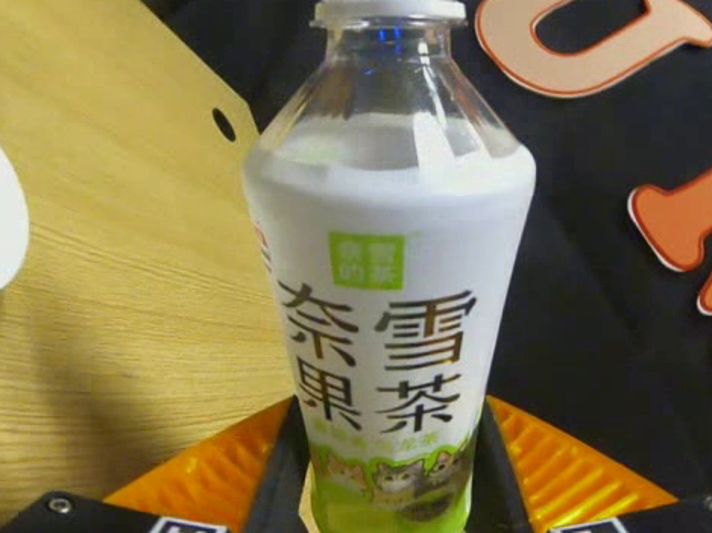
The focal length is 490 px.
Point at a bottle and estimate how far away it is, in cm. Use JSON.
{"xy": [392, 170], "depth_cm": 7.6}
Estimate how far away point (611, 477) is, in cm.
8.6
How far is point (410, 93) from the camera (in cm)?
8.4
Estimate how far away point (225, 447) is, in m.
0.106
